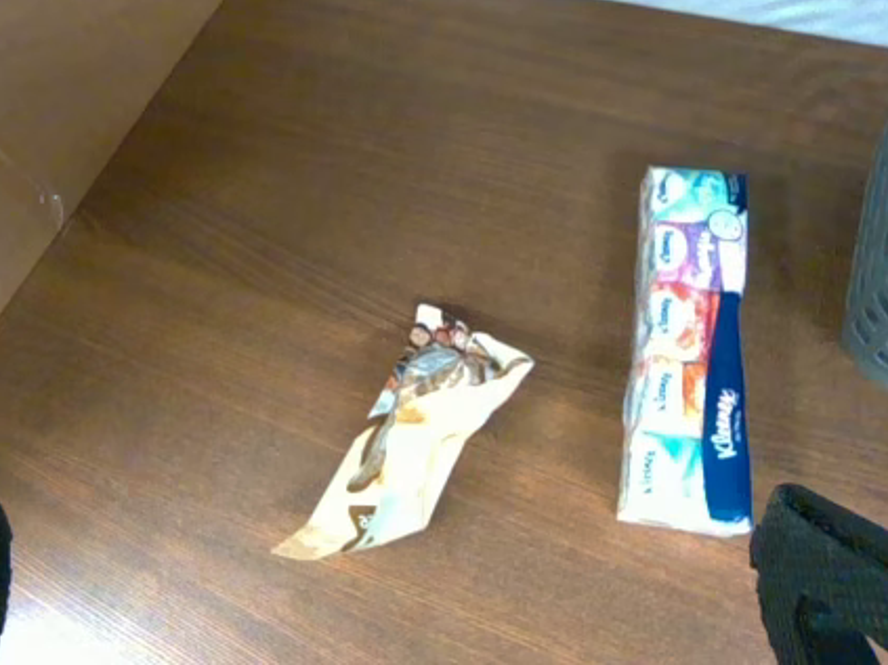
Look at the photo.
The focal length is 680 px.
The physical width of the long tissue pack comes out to 7.0 cm.
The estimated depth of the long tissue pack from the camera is 46.1 cm.
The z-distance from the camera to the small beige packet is 46.4 cm.
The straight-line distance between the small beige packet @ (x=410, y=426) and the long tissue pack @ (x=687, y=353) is 19.4 cm.
